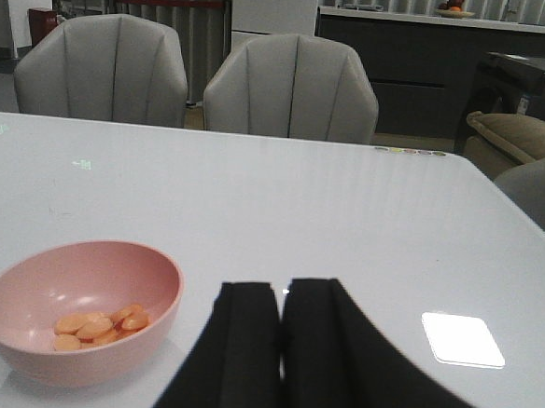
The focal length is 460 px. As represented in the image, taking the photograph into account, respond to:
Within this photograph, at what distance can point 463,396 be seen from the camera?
34.8cm

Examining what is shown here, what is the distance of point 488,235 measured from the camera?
0.590 m

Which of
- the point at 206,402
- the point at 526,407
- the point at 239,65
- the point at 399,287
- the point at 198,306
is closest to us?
the point at 206,402

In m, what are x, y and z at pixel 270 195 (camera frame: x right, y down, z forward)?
(-0.003, -0.013, 0.649)

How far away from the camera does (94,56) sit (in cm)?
127.7

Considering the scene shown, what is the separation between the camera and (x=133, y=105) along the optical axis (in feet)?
4.251

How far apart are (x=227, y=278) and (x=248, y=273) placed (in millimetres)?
24

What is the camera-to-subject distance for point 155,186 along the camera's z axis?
0.645 m

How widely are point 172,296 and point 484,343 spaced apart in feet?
0.880

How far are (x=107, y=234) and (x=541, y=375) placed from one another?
43.7 centimetres

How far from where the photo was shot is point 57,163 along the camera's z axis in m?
0.696

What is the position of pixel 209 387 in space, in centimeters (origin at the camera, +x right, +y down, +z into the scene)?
(-1.0, 3.0, 7.6)

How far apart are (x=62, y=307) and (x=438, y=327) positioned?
321mm

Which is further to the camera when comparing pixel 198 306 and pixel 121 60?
pixel 121 60

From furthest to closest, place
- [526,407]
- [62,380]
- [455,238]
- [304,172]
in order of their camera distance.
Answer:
[304,172]
[455,238]
[526,407]
[62,380]

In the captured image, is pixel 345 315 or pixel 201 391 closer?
pixel 201 391

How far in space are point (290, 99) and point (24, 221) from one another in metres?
0.873

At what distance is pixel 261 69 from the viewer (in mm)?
1244

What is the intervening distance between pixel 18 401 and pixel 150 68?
3.568ft

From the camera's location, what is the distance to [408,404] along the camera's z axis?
69mm

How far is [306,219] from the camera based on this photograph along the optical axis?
592mm

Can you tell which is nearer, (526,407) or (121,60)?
(526,407)

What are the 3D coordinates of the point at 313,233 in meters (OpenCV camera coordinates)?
(0.049, 0.036, 0.557)
